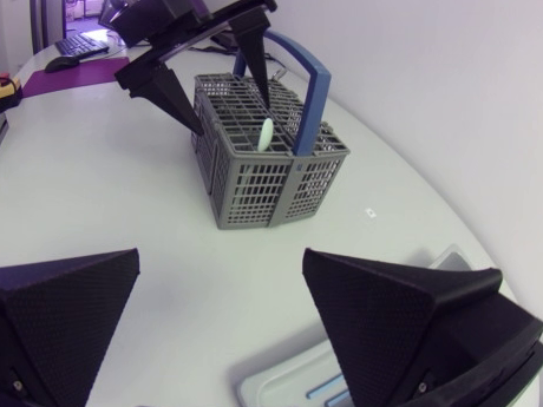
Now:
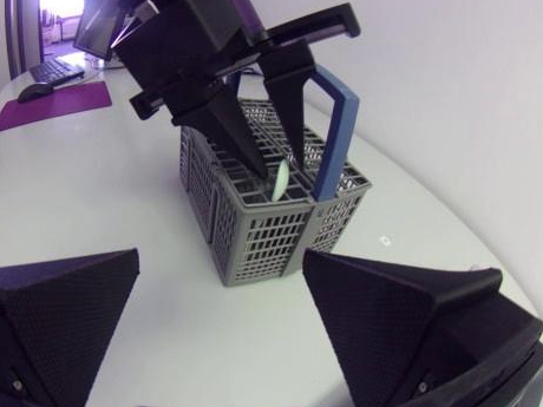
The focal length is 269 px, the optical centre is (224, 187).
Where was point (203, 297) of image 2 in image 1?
[199, 237]
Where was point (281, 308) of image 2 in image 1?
[265, 253]
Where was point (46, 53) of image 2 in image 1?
[68, 29]
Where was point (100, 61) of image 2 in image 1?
[121, 38]
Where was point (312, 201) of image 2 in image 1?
[291, 154]
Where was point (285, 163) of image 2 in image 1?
[269, 121]
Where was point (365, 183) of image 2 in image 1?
[344, 149]
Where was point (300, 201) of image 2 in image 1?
[281, 153]
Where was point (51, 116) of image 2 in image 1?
[76, 85]
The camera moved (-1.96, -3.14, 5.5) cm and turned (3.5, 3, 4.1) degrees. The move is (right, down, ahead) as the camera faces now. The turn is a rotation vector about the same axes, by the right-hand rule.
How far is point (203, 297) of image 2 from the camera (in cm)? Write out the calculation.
Match in image 1: (199, 237)
Lens distortion: too large to triangulate
Depth ≈ 25.9 cm
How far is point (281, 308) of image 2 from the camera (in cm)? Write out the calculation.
Match in image 1: (265, 253)
Lens distortion: too large to triangulate
Depth ≈ 25.6 cm
